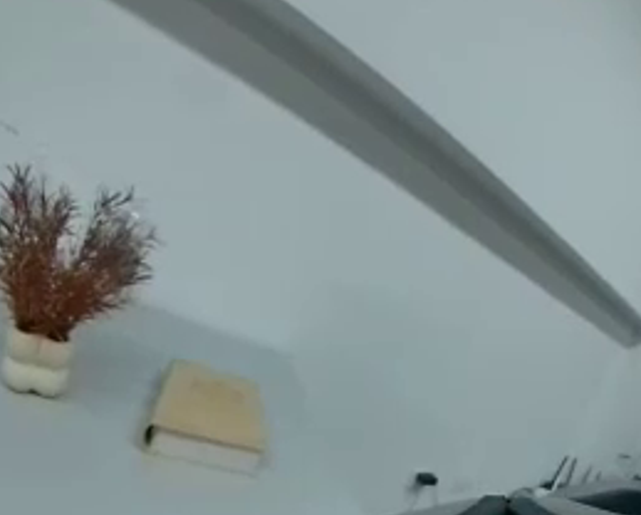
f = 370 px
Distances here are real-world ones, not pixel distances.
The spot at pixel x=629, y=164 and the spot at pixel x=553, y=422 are 130.0 centimeters apart.
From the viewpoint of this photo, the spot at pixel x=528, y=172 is 100.4 centimeters away.
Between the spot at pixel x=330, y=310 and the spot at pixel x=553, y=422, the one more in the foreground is the spot at pixel x=330, y=310.
